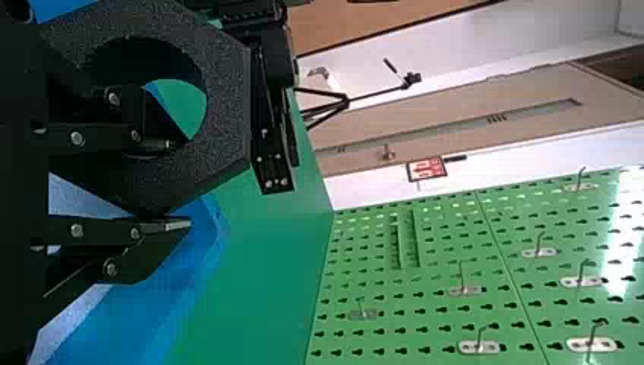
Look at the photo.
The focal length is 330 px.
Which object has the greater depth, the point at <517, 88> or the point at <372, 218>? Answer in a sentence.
From the camera's viewpoint, the farther of the point at <517, 88> and the point at <372, 218> is the point at <517, 88>.
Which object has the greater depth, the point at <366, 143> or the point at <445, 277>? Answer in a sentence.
From the camera's viewpoint, the farther of the point at <366, 143> and the point at <445, 277> is the point at <366, 143>.
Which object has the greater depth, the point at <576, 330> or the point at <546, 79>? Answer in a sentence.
From the camera's viewpoint, the farther of the point at <576, 330> and the point at <546, 79> is the point at <546, 79>.
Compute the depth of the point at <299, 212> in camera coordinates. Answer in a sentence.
The point at <299, 212> appears at a camera distance of 90.9 centimetres.
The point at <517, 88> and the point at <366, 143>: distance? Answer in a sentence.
The 3D distance between the point at <517, 88> and the point at <366, 143> comes to 98.8 centimetres.
